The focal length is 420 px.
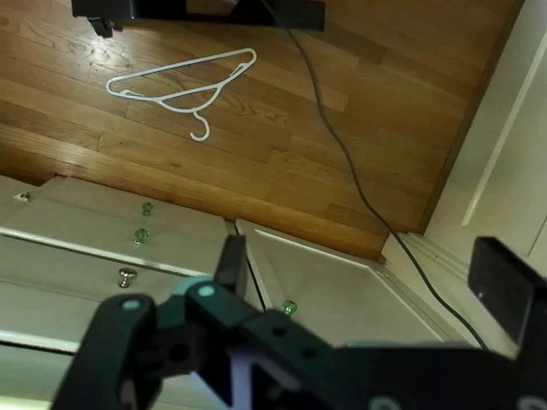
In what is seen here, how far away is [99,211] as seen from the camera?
3.261 feet

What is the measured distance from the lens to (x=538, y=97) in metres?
1.12

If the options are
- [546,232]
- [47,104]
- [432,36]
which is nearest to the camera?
[546,232]

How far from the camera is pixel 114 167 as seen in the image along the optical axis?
1.23 meters

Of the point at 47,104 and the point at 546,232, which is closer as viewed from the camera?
the point at 546,232

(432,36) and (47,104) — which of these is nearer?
(47,104)

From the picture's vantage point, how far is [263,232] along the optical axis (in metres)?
1.32

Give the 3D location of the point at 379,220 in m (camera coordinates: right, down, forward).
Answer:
(0.369, 0.052, 1.448)

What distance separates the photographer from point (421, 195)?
1.46 metres

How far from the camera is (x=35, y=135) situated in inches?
45.49

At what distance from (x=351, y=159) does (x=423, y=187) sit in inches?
11.42

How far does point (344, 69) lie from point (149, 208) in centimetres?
71.3

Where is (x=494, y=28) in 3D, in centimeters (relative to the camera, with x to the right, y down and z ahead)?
(70.7, -56.5, 133.0)

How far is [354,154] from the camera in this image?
4.493 ft

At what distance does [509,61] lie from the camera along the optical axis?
4.203 feet

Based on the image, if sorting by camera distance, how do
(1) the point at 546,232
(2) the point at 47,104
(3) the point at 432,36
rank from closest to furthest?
(1) the point at 546,232 → (2) the point at 47,104 → (3) the point at 432,36

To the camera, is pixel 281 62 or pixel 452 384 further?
pixel 281 62

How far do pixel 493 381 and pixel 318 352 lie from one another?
0.04m

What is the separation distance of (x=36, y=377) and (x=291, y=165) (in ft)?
3.25

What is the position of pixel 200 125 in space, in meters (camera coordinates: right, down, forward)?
(-0.216, -0.235, 1.239)

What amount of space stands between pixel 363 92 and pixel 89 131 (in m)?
0.82

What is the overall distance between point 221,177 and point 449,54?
0.82 meters

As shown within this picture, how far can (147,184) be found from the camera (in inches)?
49.56
